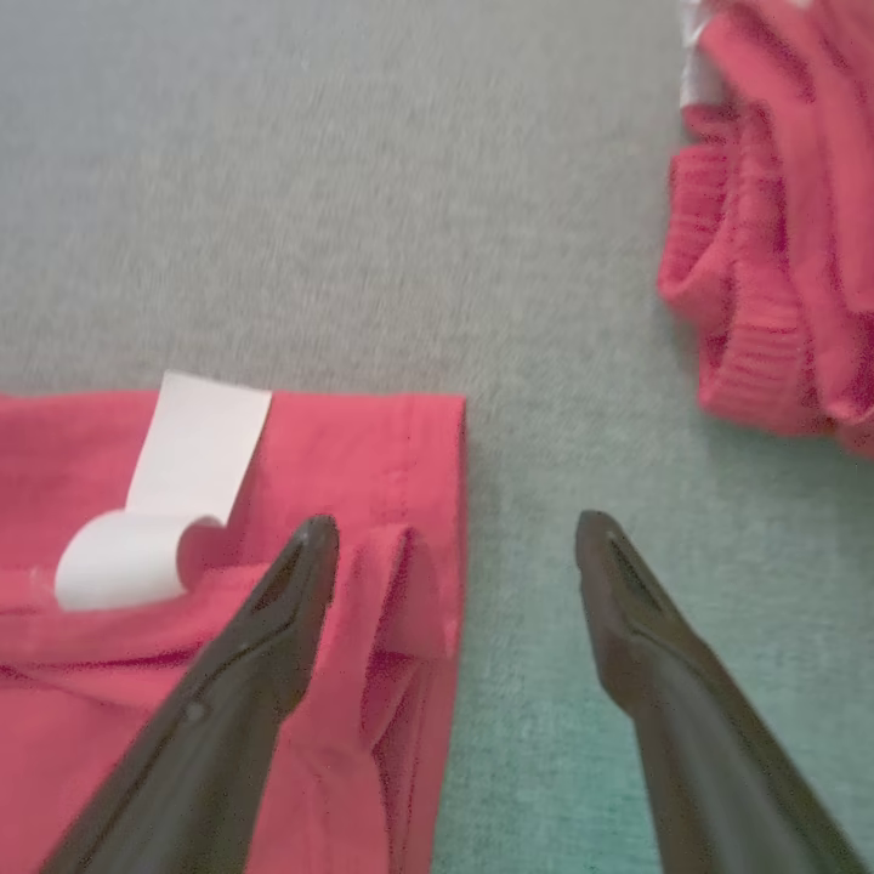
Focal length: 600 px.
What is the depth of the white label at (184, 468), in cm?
13.0
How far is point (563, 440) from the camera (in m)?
0.152
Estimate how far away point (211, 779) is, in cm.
6.3
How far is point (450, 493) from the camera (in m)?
0.129
